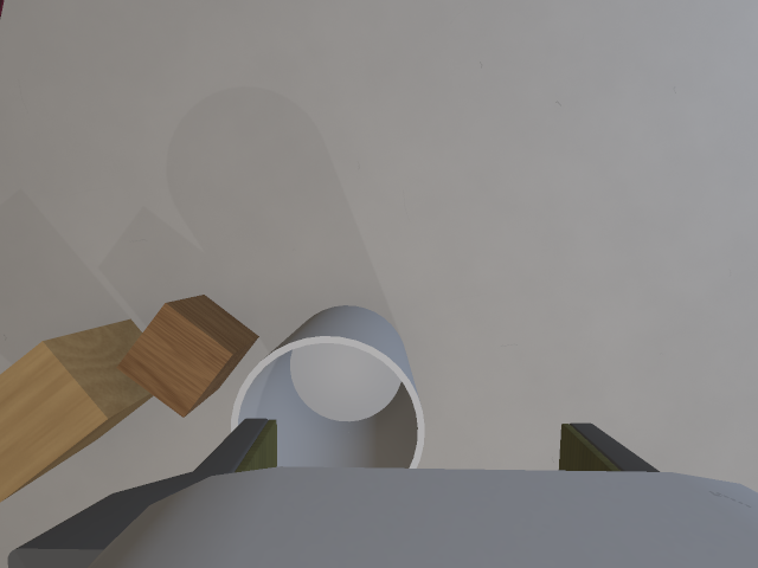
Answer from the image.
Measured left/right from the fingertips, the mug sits 4 centimetres to the left.
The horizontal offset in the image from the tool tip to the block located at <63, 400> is 17 centimetres to the left.
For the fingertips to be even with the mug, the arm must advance 17 centimetres.
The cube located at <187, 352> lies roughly 17 centimetres from the fingertips.
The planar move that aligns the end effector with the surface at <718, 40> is 21 centimetres to the right and 19 centimetres up.
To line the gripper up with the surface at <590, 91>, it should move 13 centimetres to the right and 16 centimetres up.
